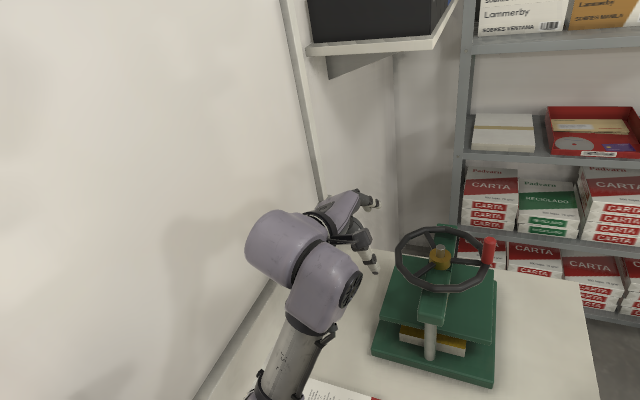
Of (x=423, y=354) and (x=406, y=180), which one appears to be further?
(x=406, y=180)

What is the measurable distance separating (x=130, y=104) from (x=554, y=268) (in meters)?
1.80

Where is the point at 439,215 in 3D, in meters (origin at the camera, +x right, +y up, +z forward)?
(0.694, -0.090, 2.087)

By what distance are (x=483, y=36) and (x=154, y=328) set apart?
1315mm

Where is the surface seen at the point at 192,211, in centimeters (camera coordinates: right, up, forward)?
(-20.6, -1.9, 57.9)

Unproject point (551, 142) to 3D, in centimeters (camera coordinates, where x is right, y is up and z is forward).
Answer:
(84.5, 21.0, 131.1)

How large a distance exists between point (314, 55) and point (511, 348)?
81.7 cm

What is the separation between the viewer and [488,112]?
164.5 centimetres

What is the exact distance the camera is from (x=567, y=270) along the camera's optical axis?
1.67 meters

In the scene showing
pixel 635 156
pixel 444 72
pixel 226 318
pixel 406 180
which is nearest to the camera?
pixel 226 318

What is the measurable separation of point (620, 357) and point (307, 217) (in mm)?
1846

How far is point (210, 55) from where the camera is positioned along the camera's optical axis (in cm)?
58.0

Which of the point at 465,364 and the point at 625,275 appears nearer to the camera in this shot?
the point at 465,364

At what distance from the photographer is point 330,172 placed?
1108 mm

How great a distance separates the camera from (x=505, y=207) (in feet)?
4.98

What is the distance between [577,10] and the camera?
1107mm

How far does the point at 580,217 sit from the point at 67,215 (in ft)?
5.74

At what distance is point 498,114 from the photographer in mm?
1556

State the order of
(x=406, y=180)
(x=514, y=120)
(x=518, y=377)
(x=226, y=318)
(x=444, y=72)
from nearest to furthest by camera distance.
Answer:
(x=226, y=318) → (x=518, y=377) → (x=514, y=120) → (x=444, y=72) → (x=406, y=180)

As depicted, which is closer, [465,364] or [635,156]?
[465,364]

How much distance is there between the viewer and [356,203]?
1.766 ft

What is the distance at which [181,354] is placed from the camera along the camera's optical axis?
59.1cm

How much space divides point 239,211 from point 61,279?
330 mm
